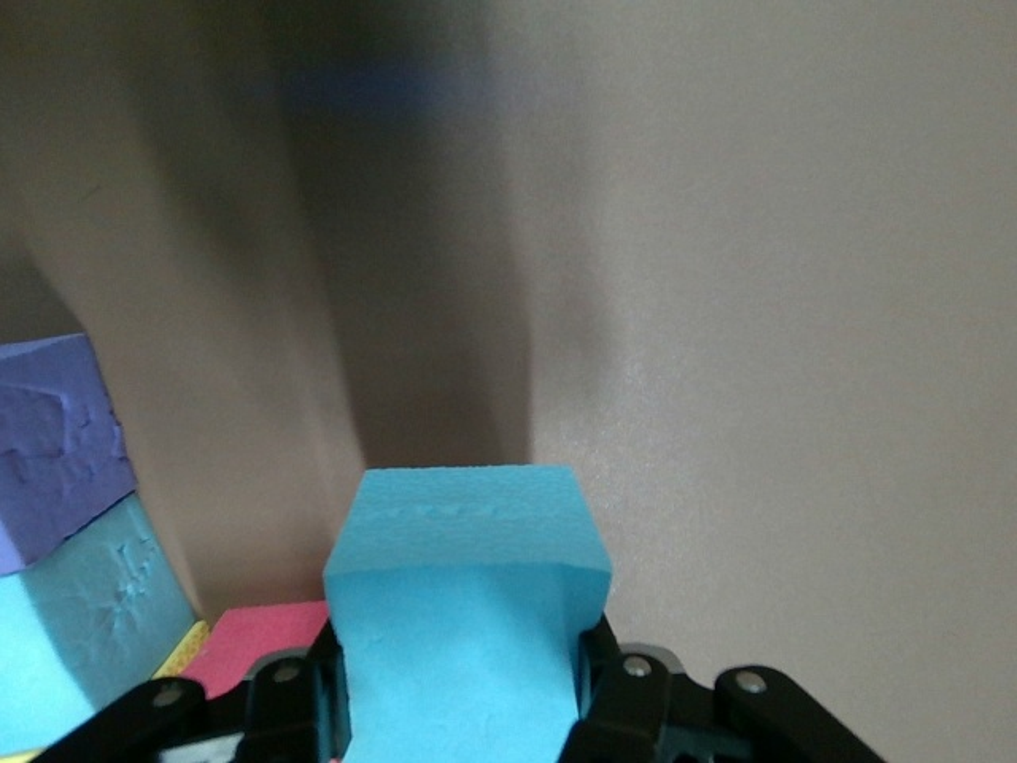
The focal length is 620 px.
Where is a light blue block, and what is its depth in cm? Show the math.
Position in the image: (467, 576)
Edges: (331, 614), (599, 614)
Size in the image = 599 - 331 = 268 px
Actual size ~ 5.4 cm
Depth = focal length * actual size / size in the image = 620 * 5.4 / 268 = 12.5 cm
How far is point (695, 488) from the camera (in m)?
0.235
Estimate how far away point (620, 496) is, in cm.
23.6
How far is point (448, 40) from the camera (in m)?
0.195
